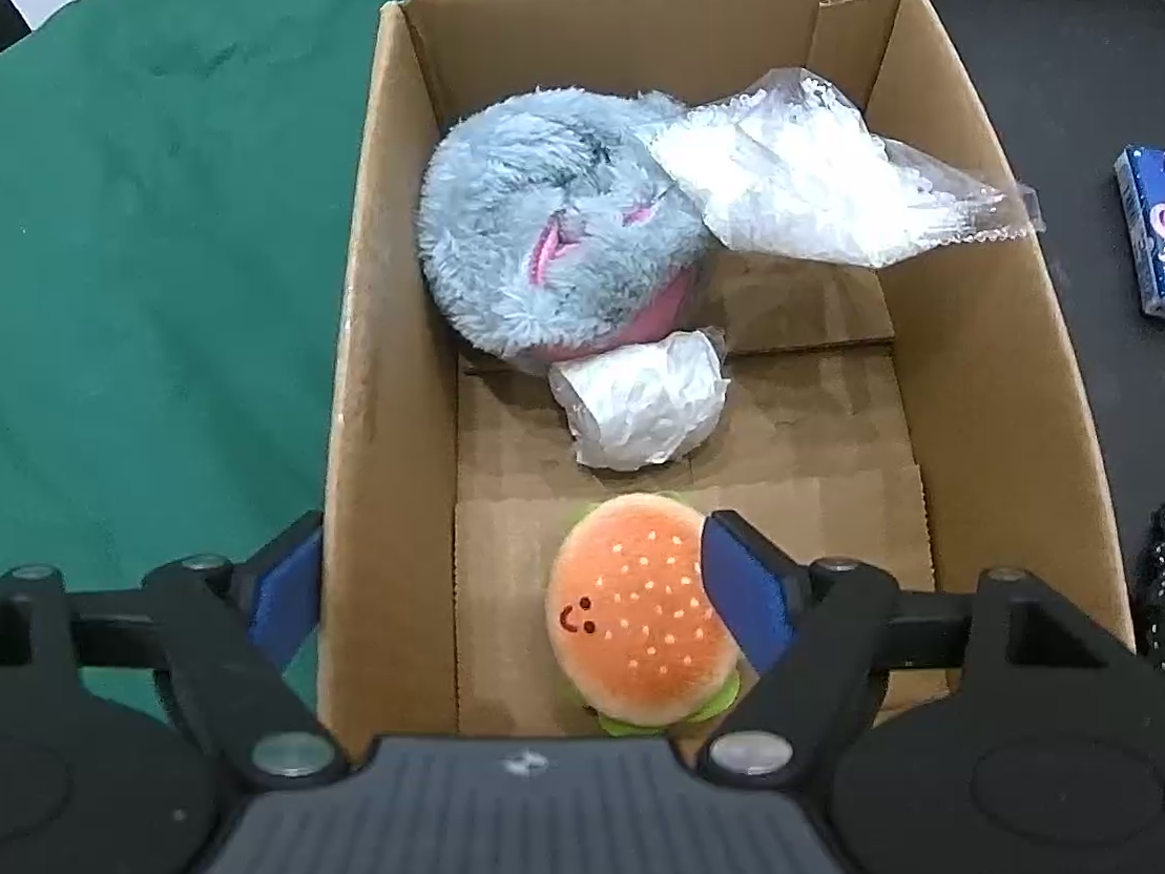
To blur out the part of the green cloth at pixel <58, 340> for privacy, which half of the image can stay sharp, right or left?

right

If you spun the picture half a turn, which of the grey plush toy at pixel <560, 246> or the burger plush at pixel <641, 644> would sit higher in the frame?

the burger plush

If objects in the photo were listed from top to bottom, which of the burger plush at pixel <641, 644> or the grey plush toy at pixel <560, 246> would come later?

the burger plush

